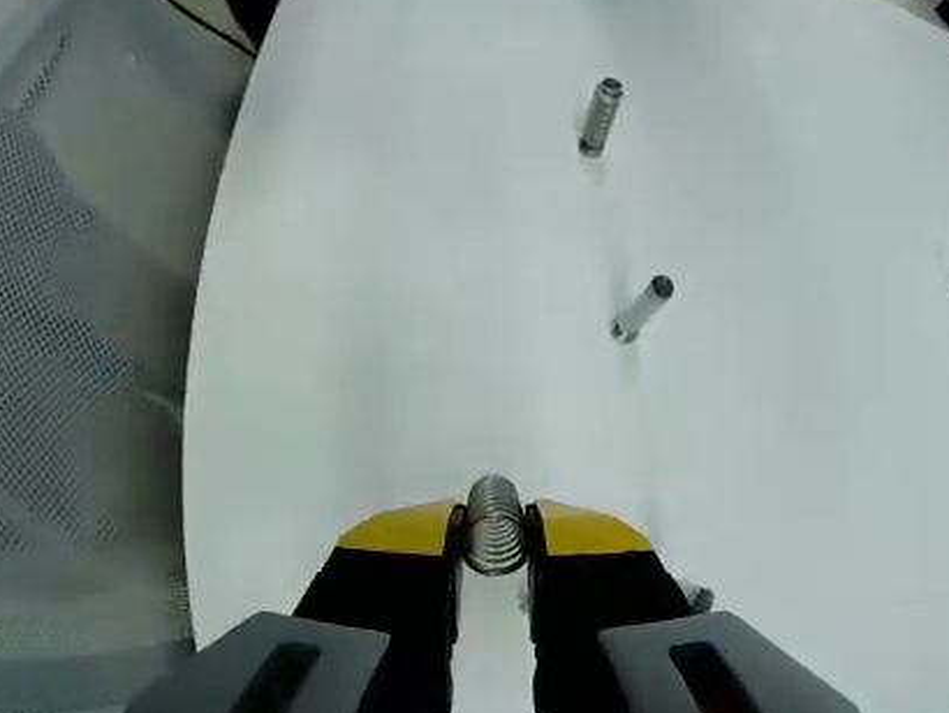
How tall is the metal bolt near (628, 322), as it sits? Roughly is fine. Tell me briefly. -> It's 2 in tall.
